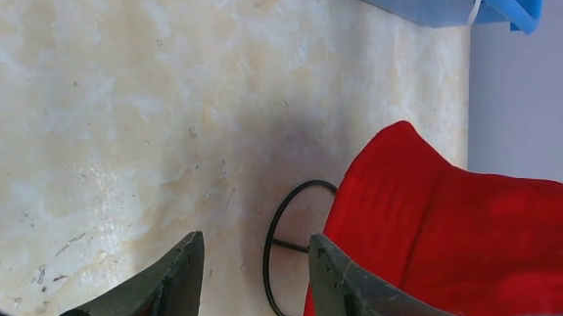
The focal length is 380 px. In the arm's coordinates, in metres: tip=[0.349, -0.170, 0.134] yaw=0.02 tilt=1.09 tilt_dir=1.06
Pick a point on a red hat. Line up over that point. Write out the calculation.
Red hat: at (445, 252)
Spot straight below the gripper: (123, 225)
Gap right in the picture ≈ 0.109 m
Gap up in the picture ≈ -0.012 m
Picture right, in the arm's axes = (cos(yaw), sin(yaw)) = (cos(0.02), sin(0.02)) = (1.000, 0.020)
Picture up, in the arm's axes = (-sin(yaw), cos(yaw)) = (-0.020, 1.000)
Move = gap right · picture right + gap up · picture up = 0.109 · (1.000, 0.020) + (-0.012) · (-0.020, 1.000) = (0.109, -0.010) m
Goal = tip + move = (0.349, -0.170) + (0.109, -0.010) = (0.458, -0.180) m
Length of the move = √(0.109² + (-0.010)²) = 0.109 m
Lined up already (within 0.02 m)? 0.109 ≥ 0.02, so no
